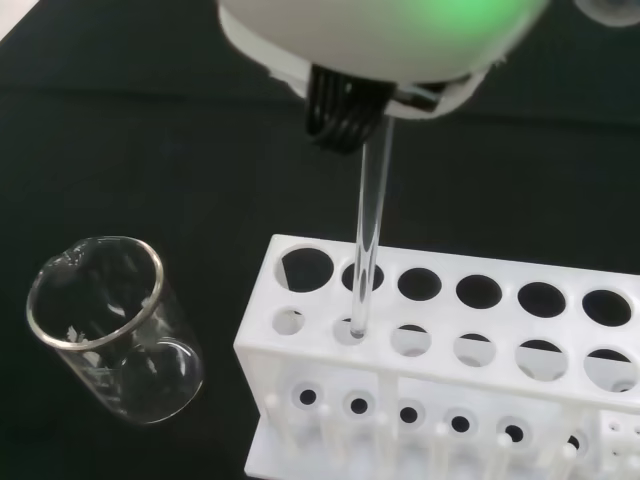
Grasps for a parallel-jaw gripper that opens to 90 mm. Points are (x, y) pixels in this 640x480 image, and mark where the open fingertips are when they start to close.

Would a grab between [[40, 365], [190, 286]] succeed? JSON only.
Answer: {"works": true}

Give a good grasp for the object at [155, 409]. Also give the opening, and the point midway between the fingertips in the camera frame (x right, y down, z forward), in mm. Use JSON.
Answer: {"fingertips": [[33, 367], [189, 273]], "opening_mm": 90, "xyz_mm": [-110, 41, 325]}

